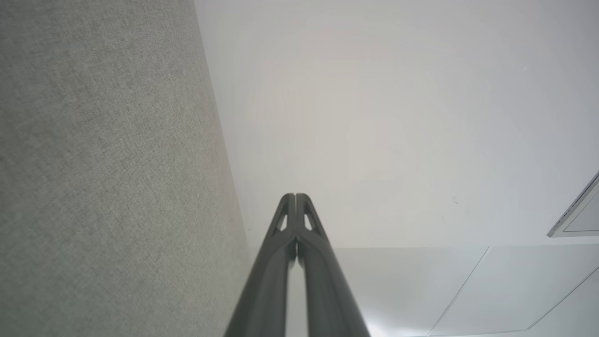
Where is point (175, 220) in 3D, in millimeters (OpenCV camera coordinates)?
(-130, 44, 233)

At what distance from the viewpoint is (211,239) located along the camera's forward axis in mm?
320

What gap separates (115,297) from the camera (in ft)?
0.515

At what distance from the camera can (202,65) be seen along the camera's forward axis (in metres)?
0.323

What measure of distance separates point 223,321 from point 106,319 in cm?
24.1

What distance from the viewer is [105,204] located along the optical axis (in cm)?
15.2

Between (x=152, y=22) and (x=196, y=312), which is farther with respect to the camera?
(x=196, y=312)

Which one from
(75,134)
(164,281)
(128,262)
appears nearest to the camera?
(75,134)

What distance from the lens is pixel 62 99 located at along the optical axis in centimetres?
12.3

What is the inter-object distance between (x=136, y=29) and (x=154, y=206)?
0.490 feet

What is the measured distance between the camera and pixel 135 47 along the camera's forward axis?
182mm

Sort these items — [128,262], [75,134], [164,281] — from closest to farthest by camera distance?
1. [75,134]
2. [128,262]
3. [164,281]

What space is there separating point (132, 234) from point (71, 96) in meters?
0.103

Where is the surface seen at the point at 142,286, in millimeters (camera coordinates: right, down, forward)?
(-132, 90, 184)

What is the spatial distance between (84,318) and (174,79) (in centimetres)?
22.1

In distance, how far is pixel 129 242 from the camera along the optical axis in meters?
0.171

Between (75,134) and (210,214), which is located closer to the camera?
(75,134)

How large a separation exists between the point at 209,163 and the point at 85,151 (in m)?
0.187

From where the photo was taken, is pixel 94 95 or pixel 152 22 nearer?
pixel 94 95

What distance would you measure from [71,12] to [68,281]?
15.9cm

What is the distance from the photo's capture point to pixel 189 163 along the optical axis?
26.3 centimetres

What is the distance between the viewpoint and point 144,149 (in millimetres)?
190

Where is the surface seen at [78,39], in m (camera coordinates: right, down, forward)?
(-0.138, -0.085, 0.132)
